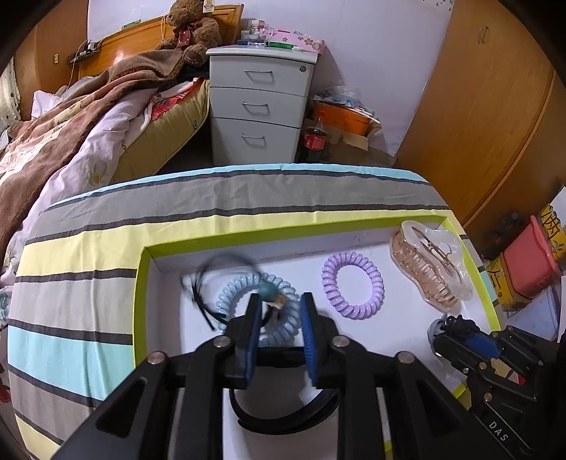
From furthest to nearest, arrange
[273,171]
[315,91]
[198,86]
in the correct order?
[315,91] → [198,86] → [273,171]

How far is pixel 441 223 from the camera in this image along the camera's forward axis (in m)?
0.188

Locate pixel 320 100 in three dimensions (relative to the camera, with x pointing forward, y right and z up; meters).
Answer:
(0.903, 0.204, 0.715)

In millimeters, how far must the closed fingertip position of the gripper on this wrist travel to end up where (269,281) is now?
16

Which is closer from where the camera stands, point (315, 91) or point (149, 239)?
point (149, 239)

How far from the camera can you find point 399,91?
0.852m

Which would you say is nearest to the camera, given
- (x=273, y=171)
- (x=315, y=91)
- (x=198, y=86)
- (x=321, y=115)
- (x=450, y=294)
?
(x=450, y=294)

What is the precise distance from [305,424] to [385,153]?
57.24 inches

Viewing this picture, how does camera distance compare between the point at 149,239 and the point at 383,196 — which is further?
the point at 383,196

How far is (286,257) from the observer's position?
0.527 feet

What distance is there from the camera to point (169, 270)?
0.137m

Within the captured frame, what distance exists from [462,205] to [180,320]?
81.1 cm

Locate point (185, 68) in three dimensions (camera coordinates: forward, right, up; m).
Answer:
(0.617, -0.388, 0.723)

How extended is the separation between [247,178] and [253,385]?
0.181m

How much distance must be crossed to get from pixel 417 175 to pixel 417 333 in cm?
25.3

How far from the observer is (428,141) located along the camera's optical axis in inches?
30.37

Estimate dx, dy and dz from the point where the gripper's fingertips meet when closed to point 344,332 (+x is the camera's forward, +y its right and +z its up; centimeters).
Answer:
(0.4, 4.4, -2.6)

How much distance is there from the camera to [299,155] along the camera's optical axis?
98.1 centimetres

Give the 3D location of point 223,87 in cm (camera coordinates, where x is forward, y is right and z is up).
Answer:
(65.2, -21.6, 59.4)

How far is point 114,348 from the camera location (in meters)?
0.104

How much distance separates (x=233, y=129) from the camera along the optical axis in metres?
0.807

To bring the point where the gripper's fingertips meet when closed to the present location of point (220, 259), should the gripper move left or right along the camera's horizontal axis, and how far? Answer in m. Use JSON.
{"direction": "left", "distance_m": 0.040}

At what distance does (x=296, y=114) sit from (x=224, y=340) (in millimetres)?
837

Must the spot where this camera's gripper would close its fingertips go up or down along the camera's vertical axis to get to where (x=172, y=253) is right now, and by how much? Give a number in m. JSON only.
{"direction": "up", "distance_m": 0.028}

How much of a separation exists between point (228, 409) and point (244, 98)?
88.5cm

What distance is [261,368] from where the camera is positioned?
11.5 cm

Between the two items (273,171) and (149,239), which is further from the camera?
(273,171)
